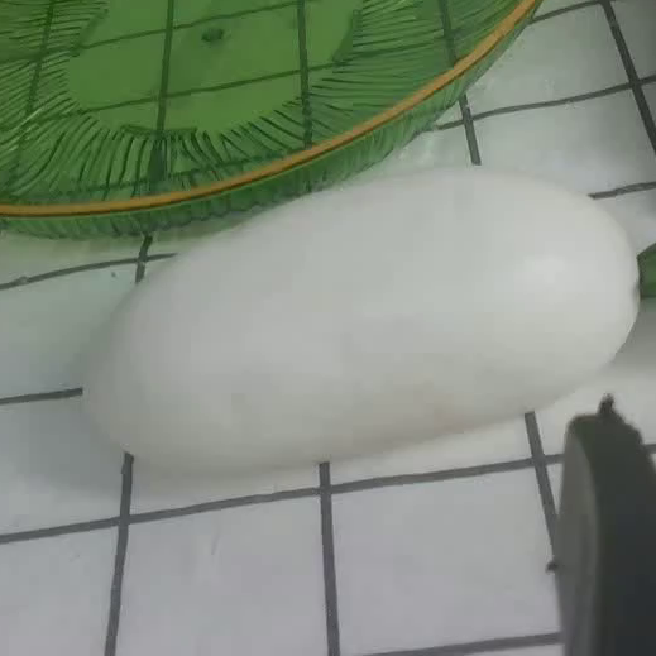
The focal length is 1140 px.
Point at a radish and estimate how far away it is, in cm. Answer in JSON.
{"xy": [364, 315], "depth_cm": 23.2}
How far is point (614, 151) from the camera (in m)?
0.308
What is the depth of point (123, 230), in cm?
31.1
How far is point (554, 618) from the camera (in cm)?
22.3
